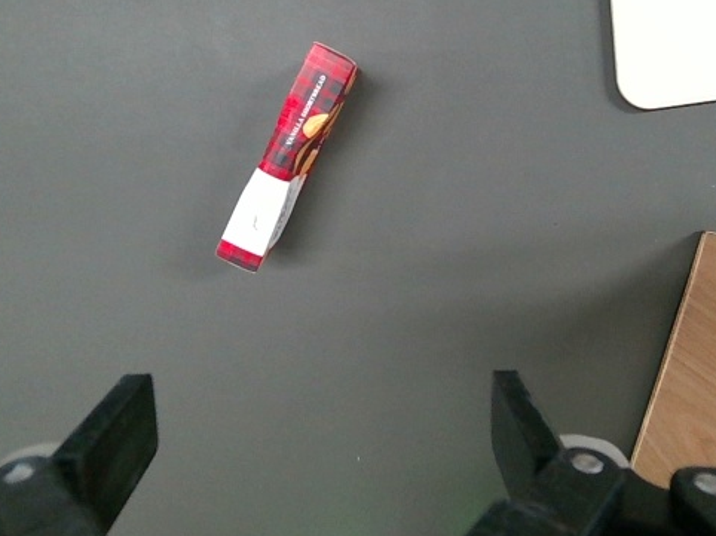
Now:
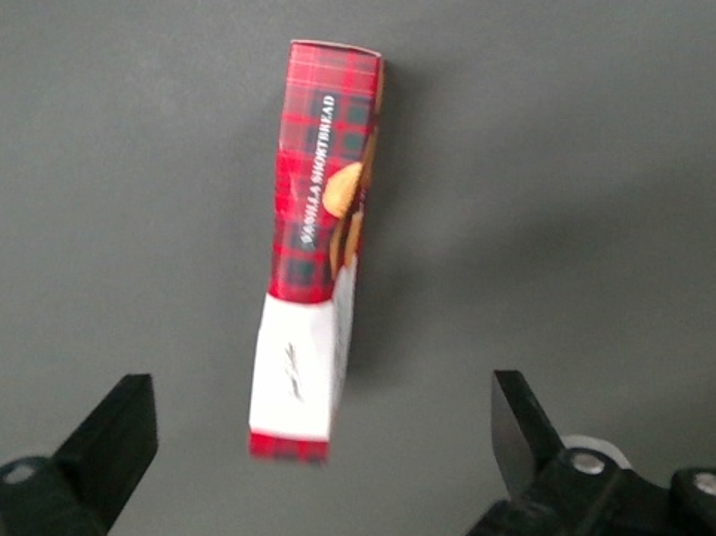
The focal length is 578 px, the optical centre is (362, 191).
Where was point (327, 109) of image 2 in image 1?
[320, 81]
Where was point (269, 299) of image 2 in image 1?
[257, 170]
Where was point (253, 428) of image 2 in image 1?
[223, 238]
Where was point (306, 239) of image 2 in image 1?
[288, 143]
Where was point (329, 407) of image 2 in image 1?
[267, 242]
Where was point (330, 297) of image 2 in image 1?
[289, 181]
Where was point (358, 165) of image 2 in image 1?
[327, 115]
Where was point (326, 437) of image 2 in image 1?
[261, 257]
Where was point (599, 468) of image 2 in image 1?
on the gripper
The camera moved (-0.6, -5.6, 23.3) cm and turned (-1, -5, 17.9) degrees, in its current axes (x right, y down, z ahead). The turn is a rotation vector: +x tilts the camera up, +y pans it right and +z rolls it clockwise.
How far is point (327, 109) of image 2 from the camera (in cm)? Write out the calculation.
Match in image 1: (320, 81)
Lens distortion: small
Without the rotation = (320, 81) rotated by (1, 5, -17.9) degrees = (336, 82)
Shift in y = 82 − 109 = -27 px
Pixels from centre = 82 − 191 = -109 px
Depth = (focal length × move down − pixels from centre × move ahead) / shift = (578 × (-5.6) − (-109) × 23.3) / (-27) = (-3236.8 − (-2539.7)) / (-27) = -697.1 / (-27) = 25.8 cm
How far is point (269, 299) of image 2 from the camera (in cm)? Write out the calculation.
Match in image 1: (257, 170)
Lens distortion: small
Without the rotation = (257, 170) rotated by (1, 5, -17.9) degrees = (305, 186)
Shift in y = 186 − 299 = -113 px
Pixels from centre = 186 − 191 = -5 px
Depth = (focal length × move down − pixels from centre × move ahead) / shift = (578 × (-5.6) − (-5) × 23.3) / (-113) = (-3236.8 − (-116.5)) / (-113) = -3120.3 / (-113) = 27.6 cm
